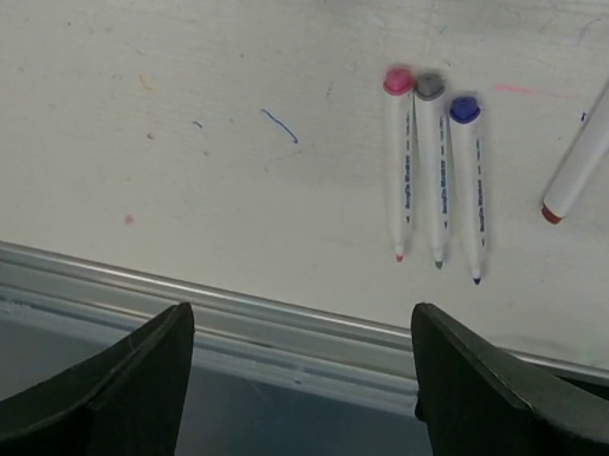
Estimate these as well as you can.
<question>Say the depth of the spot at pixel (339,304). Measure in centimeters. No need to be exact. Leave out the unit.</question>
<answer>35</answer>
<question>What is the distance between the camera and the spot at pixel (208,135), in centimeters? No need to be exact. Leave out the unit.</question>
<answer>28</answer>
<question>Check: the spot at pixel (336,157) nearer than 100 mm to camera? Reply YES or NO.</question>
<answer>NO</answer>
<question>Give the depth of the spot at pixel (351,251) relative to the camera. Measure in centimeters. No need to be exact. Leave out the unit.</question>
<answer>32</answer>
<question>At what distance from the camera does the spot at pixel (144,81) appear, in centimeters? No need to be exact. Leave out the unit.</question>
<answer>27</answer>
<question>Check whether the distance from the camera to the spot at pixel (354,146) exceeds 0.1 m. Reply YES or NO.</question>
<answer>YES</answer>
